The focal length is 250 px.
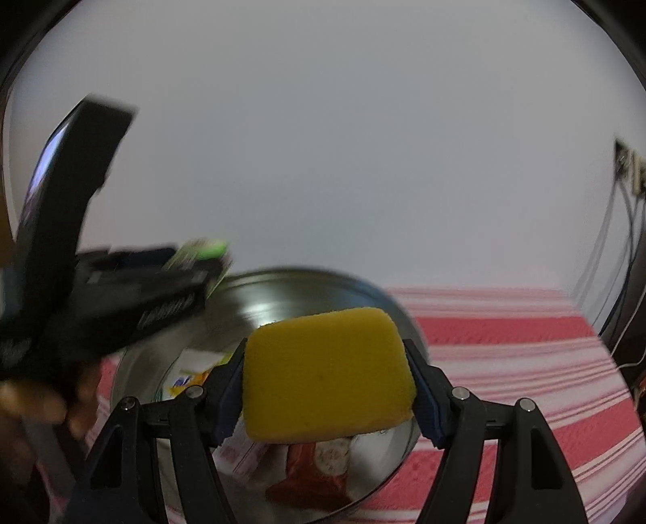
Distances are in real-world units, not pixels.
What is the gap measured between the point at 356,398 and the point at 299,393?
0.85 inches

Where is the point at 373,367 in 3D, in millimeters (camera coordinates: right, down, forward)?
(19, 37, 90)

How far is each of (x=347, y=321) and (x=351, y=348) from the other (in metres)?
0.01

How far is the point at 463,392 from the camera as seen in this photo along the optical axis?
72 mm

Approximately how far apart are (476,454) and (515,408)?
0.118 ft

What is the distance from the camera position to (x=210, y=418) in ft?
0.21

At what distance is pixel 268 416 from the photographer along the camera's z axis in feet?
0.27

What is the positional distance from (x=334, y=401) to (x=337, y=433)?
0.01m

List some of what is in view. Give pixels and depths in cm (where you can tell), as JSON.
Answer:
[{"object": "yellow sponge", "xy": [327, 375], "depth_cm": 8.9}, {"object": "red wrapper", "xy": [311, 484]}]

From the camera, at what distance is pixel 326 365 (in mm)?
91

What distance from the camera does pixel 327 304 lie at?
0.952 ft

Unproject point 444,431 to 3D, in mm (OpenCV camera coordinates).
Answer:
(39, 52, 61)

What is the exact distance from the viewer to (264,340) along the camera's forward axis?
100 mm

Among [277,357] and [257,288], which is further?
[257,288]

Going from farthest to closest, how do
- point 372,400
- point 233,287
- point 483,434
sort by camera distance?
point 233,287, point 372,400, point 483,434

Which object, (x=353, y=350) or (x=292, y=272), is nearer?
(x=353, y=350)

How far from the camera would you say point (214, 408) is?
0.226ft

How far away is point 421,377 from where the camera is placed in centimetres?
8.6
